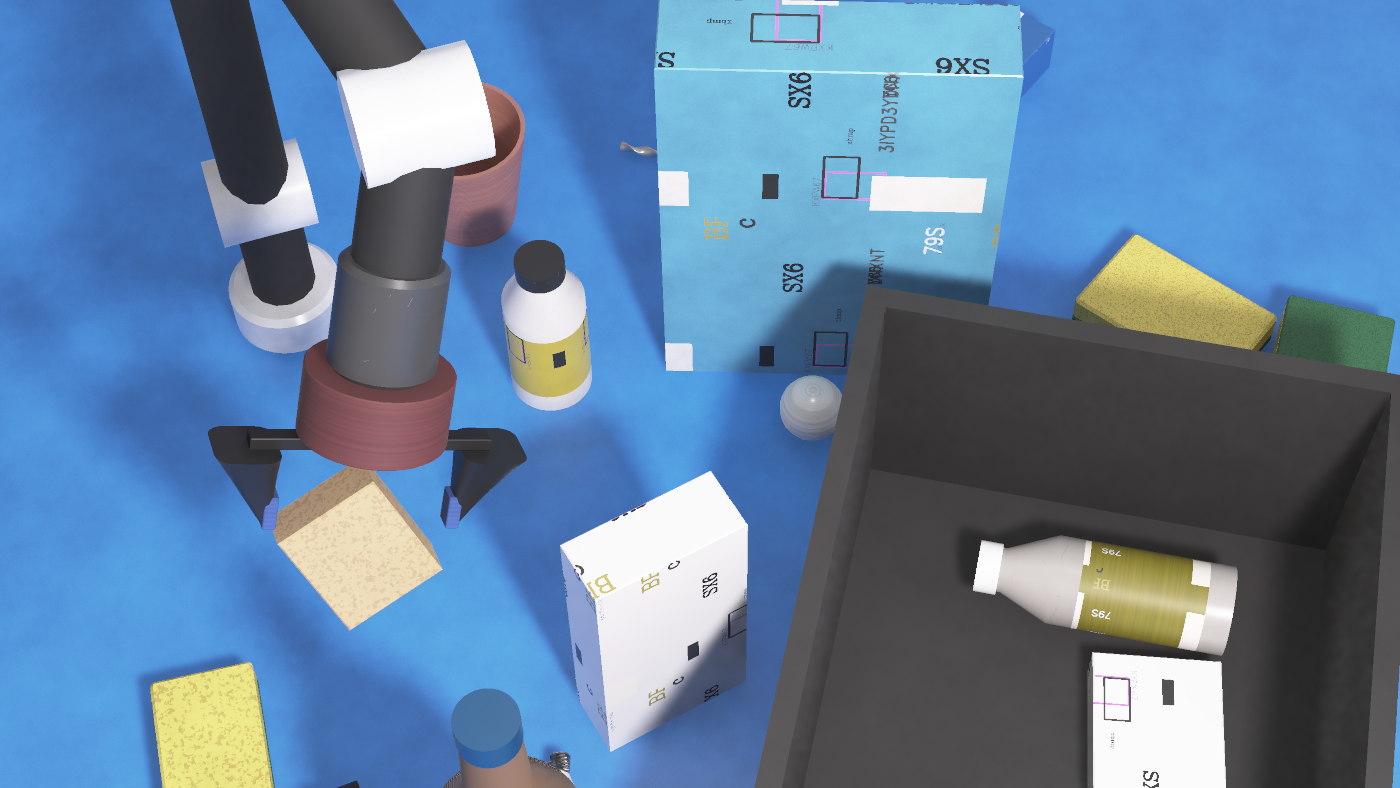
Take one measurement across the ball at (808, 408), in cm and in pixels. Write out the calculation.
Real size ≈ 3.8 cm
Endpoints: (802, 438), (816, 376)
Size in pixels = √((816 − 802)² + (438 − 376)²) = 64 px
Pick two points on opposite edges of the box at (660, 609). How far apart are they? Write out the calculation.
Real size ≈ 11.0 cm
Endpoints: (573, 654), (746, 567)
Size in pixels = √((746 − 573)² + (654 − 567)²) = 194 px
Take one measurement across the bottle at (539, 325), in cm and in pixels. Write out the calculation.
Real size ≈ 4.9 cm
Endpoints: (505, 330), (587, 320)
Size in pixels = √((587 − 505)² + (330 − 320)²) = 83 px
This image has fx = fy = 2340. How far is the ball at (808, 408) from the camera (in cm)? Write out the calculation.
Depth = focal length × real size ÷ size in pixels = 2340 × 3.8 ÷ 64 = 138.9 cm
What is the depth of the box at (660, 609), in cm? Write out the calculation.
Depth = focal length × real size ÷ size in pixels = 2340 × 11.0 ÷ 194 = 132.7 cm
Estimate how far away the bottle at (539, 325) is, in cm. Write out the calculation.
Depth = focal length × real size ÷ size in pixels = 2340 × 4.9 ÷ 83 = 138.1 cm
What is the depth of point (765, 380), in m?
1.467
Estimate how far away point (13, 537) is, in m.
1.409
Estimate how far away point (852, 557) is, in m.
1.392
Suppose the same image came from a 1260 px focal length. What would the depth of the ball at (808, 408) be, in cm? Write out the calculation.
Depth = focal length × real size ÷ size in pixels = 1260 × 3.8 ÷ 64 = 74.8 cm
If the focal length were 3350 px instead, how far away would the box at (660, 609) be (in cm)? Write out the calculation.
Depth = focal length × real size ÷ size in pixels = 3350 × 11.0 ÷ 194 = 189.9 cm
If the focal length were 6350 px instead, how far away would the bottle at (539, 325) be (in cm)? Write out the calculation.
Depth = focal length × real size ÷ size in pixels = 6350 × 4.9 ÷ 83 = 374.9 cm
